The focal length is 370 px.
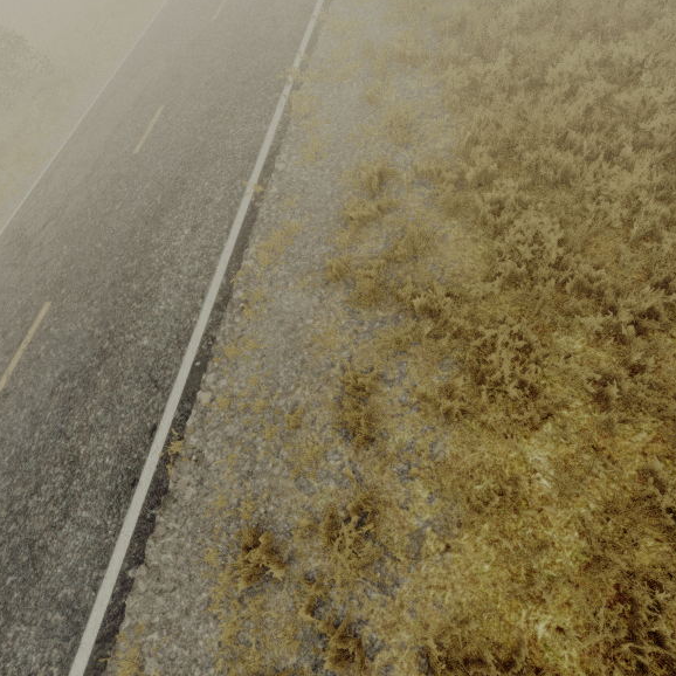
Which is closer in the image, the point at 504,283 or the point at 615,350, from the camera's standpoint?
the point at 615,350

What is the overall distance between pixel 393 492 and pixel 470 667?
1.52 meters

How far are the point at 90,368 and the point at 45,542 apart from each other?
2410 mm

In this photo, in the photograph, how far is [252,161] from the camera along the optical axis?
291 inches

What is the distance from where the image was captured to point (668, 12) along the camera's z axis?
547 centimetres

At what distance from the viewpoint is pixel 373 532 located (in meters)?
3.82

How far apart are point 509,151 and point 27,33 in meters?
24.0

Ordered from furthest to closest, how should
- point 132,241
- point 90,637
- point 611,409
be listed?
point 132,241
point 90,637
point 611,409

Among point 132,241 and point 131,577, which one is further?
point 132,241

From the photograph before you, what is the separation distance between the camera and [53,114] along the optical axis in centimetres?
1271

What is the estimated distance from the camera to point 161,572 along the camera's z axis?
4488 millimetres

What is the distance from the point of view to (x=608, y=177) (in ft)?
15.8

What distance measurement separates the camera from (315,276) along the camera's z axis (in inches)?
227

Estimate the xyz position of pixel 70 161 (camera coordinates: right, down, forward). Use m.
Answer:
(-7.05, -4.66, 10.02)

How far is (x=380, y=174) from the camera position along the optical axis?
605 centimetres

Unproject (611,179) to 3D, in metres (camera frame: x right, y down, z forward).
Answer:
(3.40, -1.98, 4.50)

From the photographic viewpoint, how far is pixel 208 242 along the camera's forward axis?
6.68 m

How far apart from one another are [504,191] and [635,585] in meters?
4.74

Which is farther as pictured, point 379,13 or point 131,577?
point 379,13

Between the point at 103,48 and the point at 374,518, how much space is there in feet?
61.5

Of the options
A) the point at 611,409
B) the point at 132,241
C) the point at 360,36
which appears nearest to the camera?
the point at 611,409

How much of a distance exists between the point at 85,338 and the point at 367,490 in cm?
539

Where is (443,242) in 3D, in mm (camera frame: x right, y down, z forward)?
(1536, -1383, 5333)
